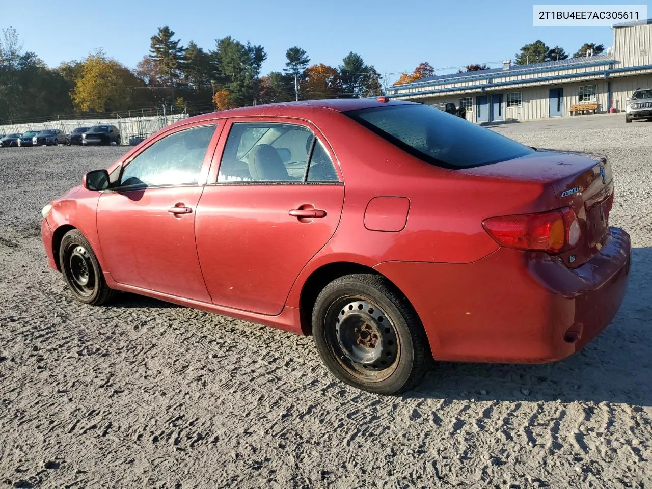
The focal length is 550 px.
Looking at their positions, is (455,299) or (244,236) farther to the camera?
(244,236)

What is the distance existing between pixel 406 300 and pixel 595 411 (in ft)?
3.57

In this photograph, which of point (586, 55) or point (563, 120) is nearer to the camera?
point (563, 120)

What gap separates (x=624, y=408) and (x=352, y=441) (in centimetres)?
139

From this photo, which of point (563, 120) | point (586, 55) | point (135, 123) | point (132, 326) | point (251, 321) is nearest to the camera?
point (251, 321)

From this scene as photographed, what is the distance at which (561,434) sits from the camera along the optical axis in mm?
2600

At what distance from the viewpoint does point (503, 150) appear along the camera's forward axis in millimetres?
3391

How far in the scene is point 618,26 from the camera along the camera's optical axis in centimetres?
4506

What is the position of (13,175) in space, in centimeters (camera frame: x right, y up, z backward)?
(-949, 210, -1669)

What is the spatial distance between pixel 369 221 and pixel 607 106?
49.3 metres

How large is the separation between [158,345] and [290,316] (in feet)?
3.82

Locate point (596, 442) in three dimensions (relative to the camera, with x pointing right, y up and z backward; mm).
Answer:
(1239, -908, -2516)

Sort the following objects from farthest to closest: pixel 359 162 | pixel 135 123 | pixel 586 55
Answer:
pixel 586 55 → pixel 135 123 → pixel 359 162

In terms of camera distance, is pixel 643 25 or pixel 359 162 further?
pixel 643 25

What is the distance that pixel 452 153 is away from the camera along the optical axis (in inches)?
122

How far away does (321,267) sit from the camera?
10.2 feet

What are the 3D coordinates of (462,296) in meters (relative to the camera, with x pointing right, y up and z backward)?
(0.66, -0.25, -2.65)

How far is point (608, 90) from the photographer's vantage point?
147 ft

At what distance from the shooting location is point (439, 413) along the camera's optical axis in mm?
2854

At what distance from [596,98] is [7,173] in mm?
44003

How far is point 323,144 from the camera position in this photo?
3.22m

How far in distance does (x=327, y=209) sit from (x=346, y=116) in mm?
620

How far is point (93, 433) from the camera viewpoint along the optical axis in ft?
9.38
